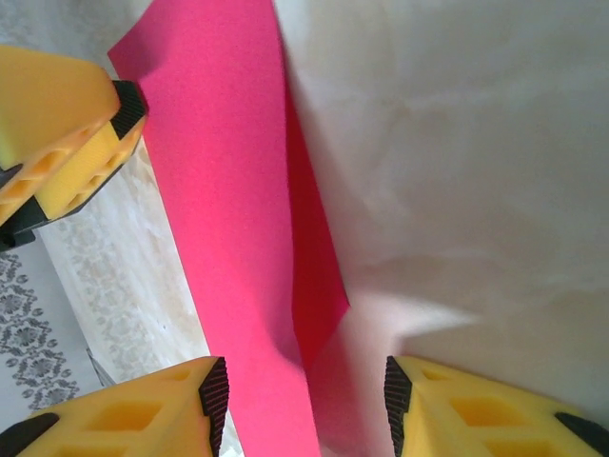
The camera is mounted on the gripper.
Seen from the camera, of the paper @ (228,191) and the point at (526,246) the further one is the paper @ (228,191).
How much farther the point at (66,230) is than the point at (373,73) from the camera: 31cm.
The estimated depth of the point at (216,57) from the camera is 10cm.
